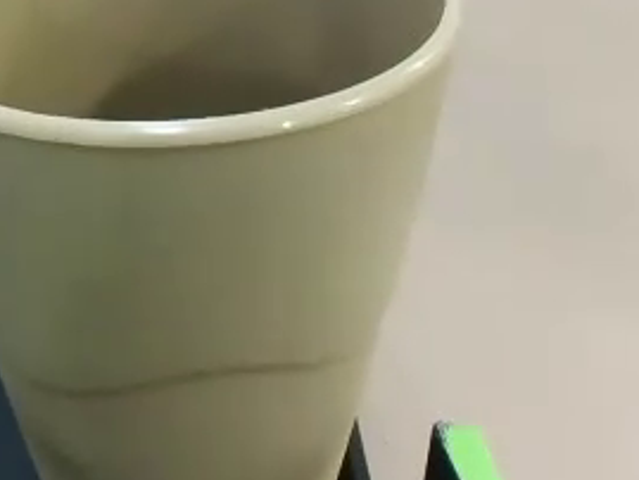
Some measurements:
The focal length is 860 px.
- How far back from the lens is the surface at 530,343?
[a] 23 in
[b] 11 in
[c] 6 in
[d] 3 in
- b
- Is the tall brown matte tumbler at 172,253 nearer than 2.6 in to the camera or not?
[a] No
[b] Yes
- a
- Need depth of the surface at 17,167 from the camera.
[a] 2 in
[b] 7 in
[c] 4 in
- c
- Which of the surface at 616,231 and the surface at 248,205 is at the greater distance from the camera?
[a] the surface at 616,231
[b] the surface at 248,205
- a
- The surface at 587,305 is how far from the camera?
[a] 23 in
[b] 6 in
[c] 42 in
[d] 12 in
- d
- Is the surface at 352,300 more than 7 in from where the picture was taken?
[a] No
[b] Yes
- a
